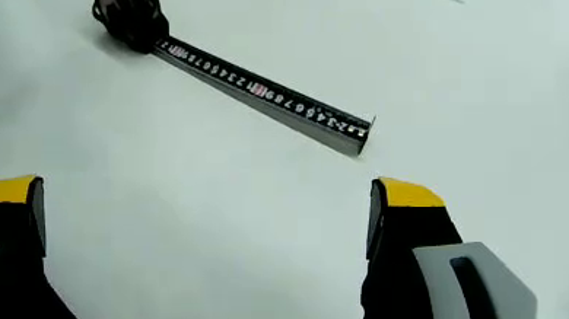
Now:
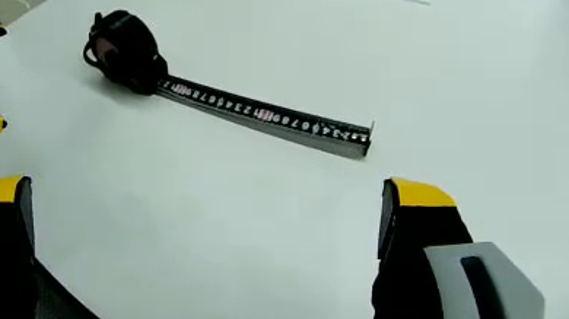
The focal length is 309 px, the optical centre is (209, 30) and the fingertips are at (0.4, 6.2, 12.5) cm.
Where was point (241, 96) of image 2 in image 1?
[237, 66]
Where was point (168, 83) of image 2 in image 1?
[166, 44]
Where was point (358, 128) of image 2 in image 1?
[357, 121]
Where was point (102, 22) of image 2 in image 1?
out of view
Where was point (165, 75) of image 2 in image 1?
[165, 35]
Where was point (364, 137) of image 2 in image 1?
[362, 132]
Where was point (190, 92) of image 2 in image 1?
[186, 56]
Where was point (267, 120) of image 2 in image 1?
[260, 95]
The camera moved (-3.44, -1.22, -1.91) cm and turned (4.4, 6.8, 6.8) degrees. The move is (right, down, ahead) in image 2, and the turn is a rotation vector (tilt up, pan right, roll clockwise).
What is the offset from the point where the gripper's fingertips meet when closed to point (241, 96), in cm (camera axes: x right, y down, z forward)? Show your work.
Match in image 1: (237, 66)
Lens distortion: small
With the camera's turn undone = (237, 66) rotated by (-4.4, -6.8, -6.8) degrees = (206, 89)
Shift in x = 206 - 241 = -35 px
Pixels from centre = 206 - 209 = -3 px
Depth = (focal length * move right - pixels from centre * move ahead) / shift = (309 * (-3.44) - (-3) * (-1.91)) / (-35) = (-1062.96 - 5.73) / (-35) = -1068.69 / (-35) = 30.5 cm
Right of the camera ≈ 3.2 cm
Down from the camera ≈ 6.7 cm
Offset = (right, down, depth) - fingertips = (3.2, 6.7, 30.5) - (0.4, 6.2, 12.5) = (2.8, 0.5, 18.0) cm
Between the fingers? no
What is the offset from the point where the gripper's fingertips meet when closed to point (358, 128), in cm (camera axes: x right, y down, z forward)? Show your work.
Match in image 1: (357, 121)
Lens distortion: too large to triangulate
Depth ≈ 24.7 cm
Right of the camera ≈ 13.4 cm
Down from the camera ≈ 8.9 cm
Offset = (right, down, depth) - fingertips = (13.4, 8.9, 24.7) - (0.4, 6.2, 12.5) = (13.0, 2.7, 12.2) cm
Between the fingers? no
